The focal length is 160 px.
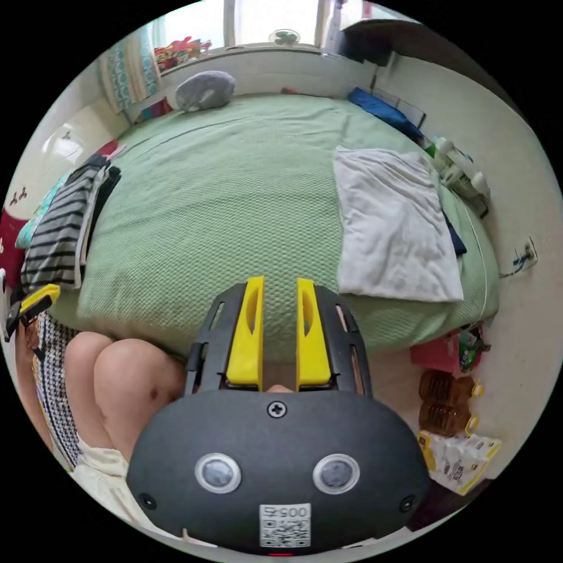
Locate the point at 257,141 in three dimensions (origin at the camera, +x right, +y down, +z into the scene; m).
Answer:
(-0.064, -0.352, 0.310)

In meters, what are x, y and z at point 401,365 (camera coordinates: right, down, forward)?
(0.538, 0.367, 0.582)

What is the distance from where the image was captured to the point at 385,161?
0.231 meters

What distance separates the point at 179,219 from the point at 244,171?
14.8 centimetres

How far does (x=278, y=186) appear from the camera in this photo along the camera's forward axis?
24.6 cm

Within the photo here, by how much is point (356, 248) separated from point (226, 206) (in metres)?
0.206

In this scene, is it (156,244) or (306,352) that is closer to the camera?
(306,352)

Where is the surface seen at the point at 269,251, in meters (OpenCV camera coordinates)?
(-0.018, -0.043, 0.207)

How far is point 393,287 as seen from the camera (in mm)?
208

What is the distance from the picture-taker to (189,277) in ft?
0.643

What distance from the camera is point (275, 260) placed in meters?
0.203

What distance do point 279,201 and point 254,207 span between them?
40 mm

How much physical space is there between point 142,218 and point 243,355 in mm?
353

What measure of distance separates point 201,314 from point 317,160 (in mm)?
348

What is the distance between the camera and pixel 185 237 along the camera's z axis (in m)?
0.217

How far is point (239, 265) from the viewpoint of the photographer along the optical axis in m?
0.201

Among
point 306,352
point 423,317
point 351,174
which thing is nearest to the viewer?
point 306,352

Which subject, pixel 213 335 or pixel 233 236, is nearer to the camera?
pixel 213 335

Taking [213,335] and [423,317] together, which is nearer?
[213,335]

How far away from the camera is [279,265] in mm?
201

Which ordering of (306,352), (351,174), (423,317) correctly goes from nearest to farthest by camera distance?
1. (306,352)
2. (423,317)
3. (351,174)

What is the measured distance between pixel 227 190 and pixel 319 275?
21.1 centimetres

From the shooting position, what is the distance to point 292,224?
8.71 inches
